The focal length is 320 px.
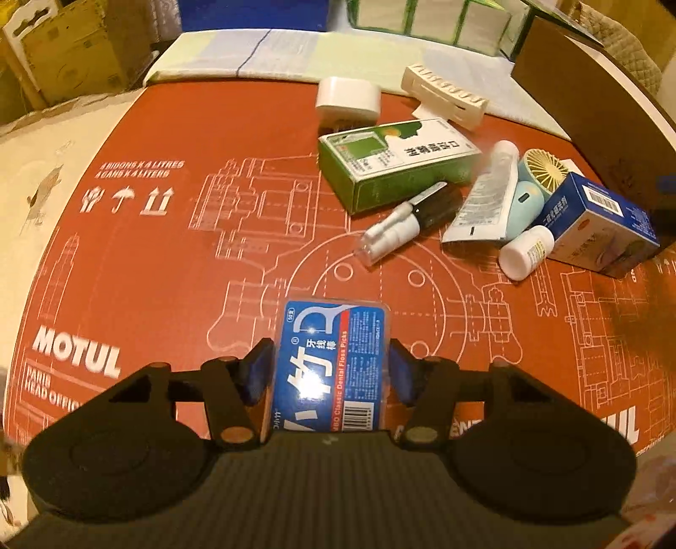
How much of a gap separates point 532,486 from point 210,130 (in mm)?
301

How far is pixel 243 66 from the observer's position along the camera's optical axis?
0.289m

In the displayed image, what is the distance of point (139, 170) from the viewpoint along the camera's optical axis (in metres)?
0.221

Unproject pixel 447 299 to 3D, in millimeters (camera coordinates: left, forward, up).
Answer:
(-74, 192, -19)

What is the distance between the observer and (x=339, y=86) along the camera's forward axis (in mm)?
200

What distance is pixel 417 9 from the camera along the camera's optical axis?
328mm

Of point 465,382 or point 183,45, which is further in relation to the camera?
point 183,45

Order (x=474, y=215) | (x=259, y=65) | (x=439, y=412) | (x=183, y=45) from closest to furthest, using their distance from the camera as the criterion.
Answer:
(x=439, y=412)
(x=474, y=215)
(x=259, y=65)
(x=183, y=45)

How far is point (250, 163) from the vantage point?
0.757 feet

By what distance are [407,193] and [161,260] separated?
6.86 inches

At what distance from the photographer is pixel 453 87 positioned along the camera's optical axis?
24.7 cm

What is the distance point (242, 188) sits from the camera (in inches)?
8.60

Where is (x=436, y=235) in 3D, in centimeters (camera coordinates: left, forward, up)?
(-7.3, 21.3, 2.4)

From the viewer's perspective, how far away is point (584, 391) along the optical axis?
16.5 cm

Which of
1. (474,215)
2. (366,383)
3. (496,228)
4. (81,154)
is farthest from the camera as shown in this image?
(81,154)

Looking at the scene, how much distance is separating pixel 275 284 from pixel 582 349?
0.763 feet

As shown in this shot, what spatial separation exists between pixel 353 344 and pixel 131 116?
317mm

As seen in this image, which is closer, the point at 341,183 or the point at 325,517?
the point at 325,517

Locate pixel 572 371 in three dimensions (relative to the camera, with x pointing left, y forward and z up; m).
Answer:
(-0.176, 0.173, -0.074)

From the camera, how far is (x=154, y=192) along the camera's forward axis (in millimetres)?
212

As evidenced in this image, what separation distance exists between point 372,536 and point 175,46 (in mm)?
505

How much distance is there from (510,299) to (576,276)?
0.281 feet

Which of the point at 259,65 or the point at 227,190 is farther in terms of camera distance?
the point at 259,65
